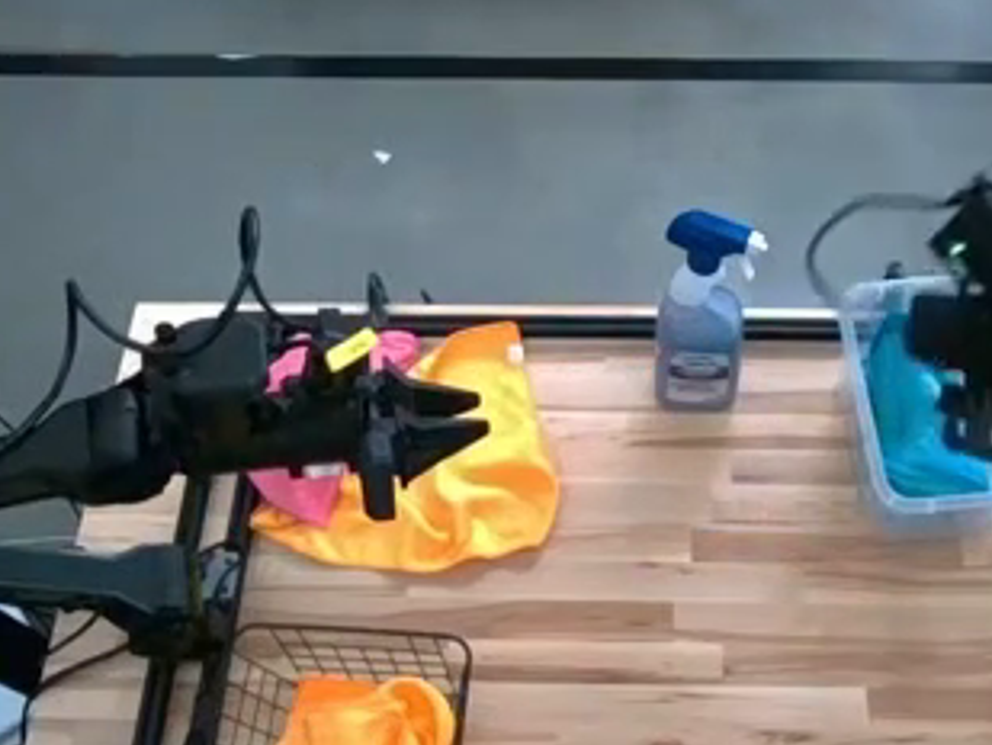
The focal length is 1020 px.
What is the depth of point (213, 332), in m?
0.654
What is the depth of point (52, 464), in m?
0.685
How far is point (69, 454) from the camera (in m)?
0.686
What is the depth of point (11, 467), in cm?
68.9
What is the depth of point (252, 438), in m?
0.712
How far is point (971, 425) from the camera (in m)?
0.826
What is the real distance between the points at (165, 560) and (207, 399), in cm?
33.7
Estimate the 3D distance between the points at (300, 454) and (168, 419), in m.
0.090
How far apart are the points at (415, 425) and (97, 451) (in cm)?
21.0
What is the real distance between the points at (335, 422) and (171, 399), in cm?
10.7
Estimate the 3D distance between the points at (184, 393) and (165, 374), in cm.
1.6
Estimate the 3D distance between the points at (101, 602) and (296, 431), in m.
0.306
